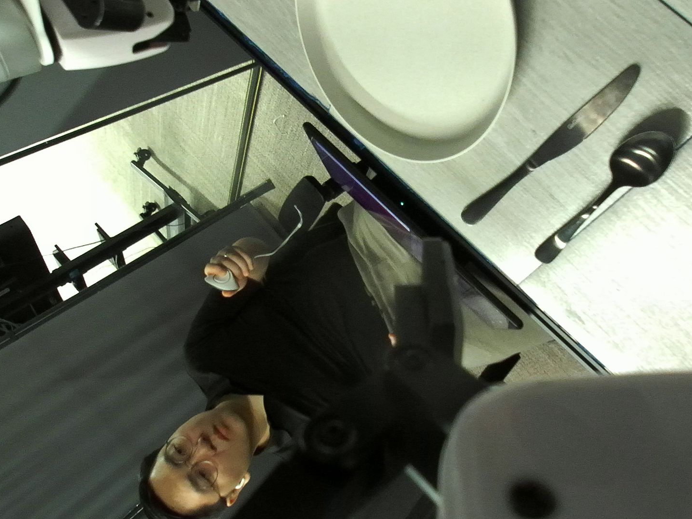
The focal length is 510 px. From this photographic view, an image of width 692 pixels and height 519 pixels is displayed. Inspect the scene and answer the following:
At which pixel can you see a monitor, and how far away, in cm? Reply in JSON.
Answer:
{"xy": [365, 187], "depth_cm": 63.8}

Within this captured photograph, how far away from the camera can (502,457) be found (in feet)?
0.237

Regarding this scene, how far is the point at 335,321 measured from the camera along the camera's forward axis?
1.180 meters

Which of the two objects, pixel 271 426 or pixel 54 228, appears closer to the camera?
pixel 271 426

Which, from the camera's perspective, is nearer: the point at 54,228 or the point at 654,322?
the point at 654,322

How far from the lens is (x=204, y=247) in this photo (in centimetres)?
260.0

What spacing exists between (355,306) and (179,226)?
2.621 metres

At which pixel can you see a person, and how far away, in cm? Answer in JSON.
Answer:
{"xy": [302, 298], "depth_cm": 119.3}

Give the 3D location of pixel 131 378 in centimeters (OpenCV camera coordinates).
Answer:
(-86.2, 48.4, 218.1)

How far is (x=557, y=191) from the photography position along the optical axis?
473 mm

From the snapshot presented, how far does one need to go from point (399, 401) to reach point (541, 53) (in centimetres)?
39.4

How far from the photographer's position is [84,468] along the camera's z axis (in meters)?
1.977

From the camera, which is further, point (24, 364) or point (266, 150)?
point (266, 150)

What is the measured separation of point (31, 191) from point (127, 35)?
13.510ft

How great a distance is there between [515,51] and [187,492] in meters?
0.919

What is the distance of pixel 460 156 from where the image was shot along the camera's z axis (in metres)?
0.528

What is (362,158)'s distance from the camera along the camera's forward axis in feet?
2.091

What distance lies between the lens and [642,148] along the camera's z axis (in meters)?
0.376

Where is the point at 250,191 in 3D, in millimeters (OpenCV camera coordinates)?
(-511, -368, 2859)
